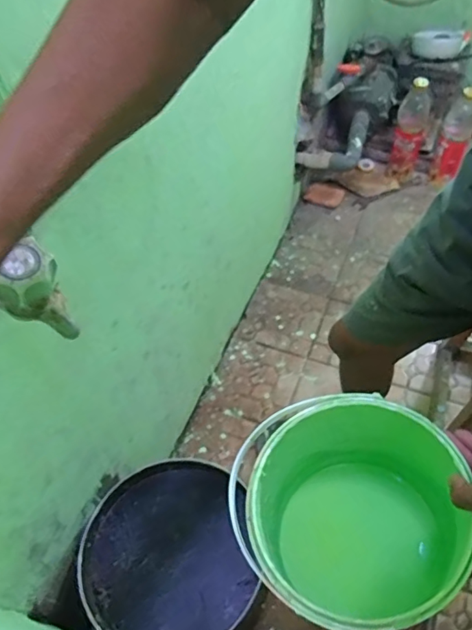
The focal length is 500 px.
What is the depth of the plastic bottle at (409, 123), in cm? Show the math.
Endpoints: (420, 76), (401, 182)
Actual span ~ 31.5 cm
Span in pixels = sqrt((420 - 401)**2 + (182 - 76)**2) = 108 px
Distance = focal length * actual span / span in pixels = 500 * 31.5 / 108 = 145.8 cm
